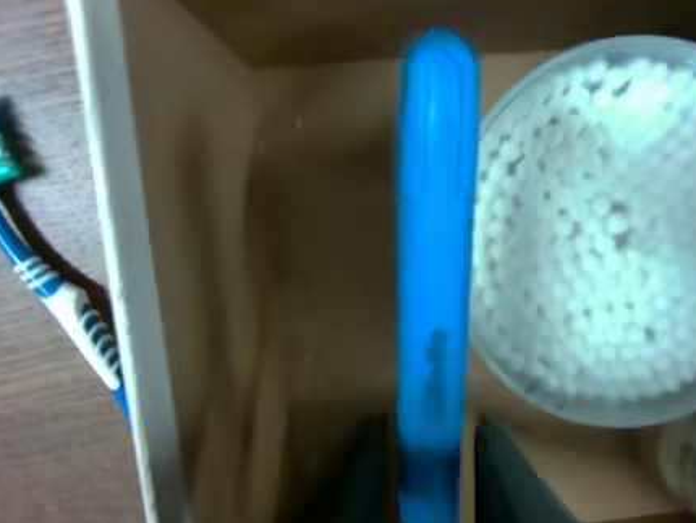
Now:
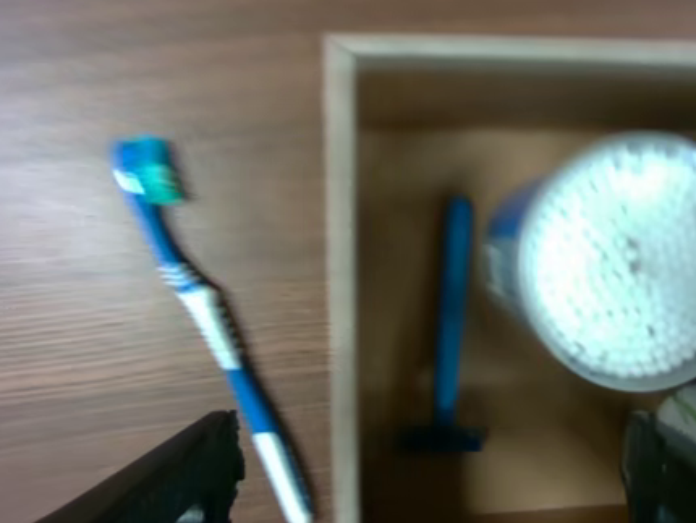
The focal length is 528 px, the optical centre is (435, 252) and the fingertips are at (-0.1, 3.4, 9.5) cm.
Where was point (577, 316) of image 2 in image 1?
[539, 319]
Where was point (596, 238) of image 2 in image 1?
[563, 203]
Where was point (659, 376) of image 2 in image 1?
[664, 398]
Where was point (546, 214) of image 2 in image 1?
[486, 171]
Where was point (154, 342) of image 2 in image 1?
[24, 357]
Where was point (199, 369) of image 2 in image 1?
[83, 386]
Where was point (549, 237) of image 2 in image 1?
[492, 204]
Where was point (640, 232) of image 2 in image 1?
[629, 188]
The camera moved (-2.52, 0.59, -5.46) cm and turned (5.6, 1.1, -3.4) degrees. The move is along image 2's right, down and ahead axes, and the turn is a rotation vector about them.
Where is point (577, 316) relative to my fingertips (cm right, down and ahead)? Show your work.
Same point in image 1: (539, 319)
Lens distortion: small
Corrected for the turn = (539, 319) rotated by (-5.6, -1.1, 3.4) degrees = (525, 378)
Parallax in y = 378 - 316 = 62 px
Pixels from centre = 378 - 252 = 126 px
Depth = (focal length * move down - pixels from centre * move ahead) / parallax = (528 * 0.59 - 126 * (-5.46)) / 62 = (311.52 - (-687.96)) / 62 = 999.48 / 62 = 16.1 cm
Right of the camera = (x - centre x) * depth / focal length = (577 - 435) * 16.1 / 528 = 4.3 cm
Down from the camera = (y - centre y) * depth / focal length = (316 - 252) * 16.1 / 528 = 2.0 cm
Offset = (right, down, depth) - fingertips = (4.3, 2.0, 16.1) - (-0.1, 3.4, 9.5) = (4.4, -1.4, 6.6) cm
If I closed now, would that point be between the fingertips? no
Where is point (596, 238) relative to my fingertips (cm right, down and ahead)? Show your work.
Same point in image 1: (563, 203)
Lens distortion: small
Corrected for the turn = (563, 203) rotated by (-5.6, -1.1, 3.4) degrees = (553, 262)
Parallax in x = 553 - 596 = -43 px
Pixels from centre = 553 - 435 = 118 px
Depth = (focal length * move right - pixels from centre * move ahead) / parallax = (528 * (-2.52) - 118 * (-5.46)) / (-43) = (-1330.56 - (-644.28)) / (-43) = -686.28 / (-43) = 16.0 cm
Right of the camera = (x - centre x) * depth / focal length = (596 - 435) * 16.0 / 528 = 4.9 cm
Down from the camera = (y - centre y) * depth / focal length = (238 - 252) * 16.0 / 528 = -0.4 cm
Offset = (right, down, depth) - fingertips = (4.9, -0.4, 16.0) - (-0.1, 3.4, 9.5) = (5.0, -3.8, 6.5) cm
If I closed now, would that point be between the fingertips? no
